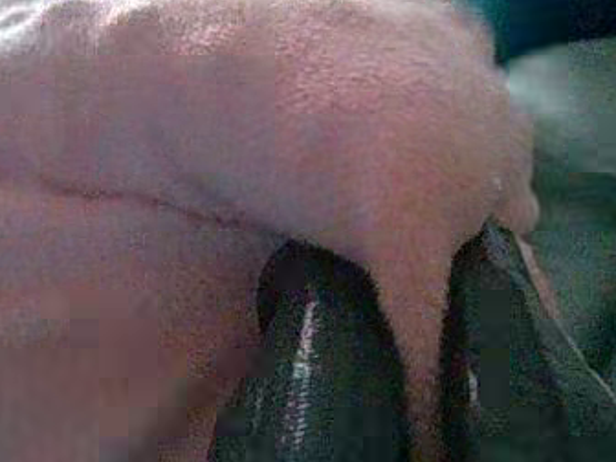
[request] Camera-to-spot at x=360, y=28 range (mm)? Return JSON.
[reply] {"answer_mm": 83}
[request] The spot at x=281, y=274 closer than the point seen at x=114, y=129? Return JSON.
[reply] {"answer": true}
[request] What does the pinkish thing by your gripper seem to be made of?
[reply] Something soft, possibly fabric.
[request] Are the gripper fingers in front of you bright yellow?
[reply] No, they're black or very dark.
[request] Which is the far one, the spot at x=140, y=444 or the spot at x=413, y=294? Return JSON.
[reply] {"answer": "spot at x=140, y=444"}
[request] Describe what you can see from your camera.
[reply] A pinkish, soft-looking surface with a crease fills much of the grainy close-up view. Two dark gripper fingers reach up from the bottom, with a narrow strip of the pinkish material hanging between them. The background on the right is blurry and dark greenish grey.
